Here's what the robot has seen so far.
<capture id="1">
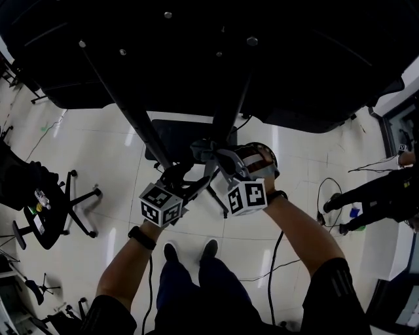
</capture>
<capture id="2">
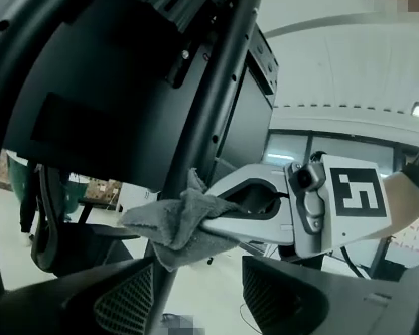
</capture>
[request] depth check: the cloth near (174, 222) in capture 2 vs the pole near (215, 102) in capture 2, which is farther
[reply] pole
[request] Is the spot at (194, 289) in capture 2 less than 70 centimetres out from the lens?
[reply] nope
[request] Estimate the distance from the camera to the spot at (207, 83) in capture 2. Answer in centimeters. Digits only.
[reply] 18.6
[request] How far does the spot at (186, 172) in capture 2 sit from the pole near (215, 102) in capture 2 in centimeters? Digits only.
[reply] 9.1
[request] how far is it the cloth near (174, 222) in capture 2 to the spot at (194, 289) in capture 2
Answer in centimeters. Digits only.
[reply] 158.5
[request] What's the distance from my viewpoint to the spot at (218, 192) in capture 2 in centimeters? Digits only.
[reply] 15.8
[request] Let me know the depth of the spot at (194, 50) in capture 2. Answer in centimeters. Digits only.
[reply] 25.8
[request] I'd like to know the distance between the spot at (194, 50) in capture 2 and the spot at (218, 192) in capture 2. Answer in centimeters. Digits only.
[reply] 27.3
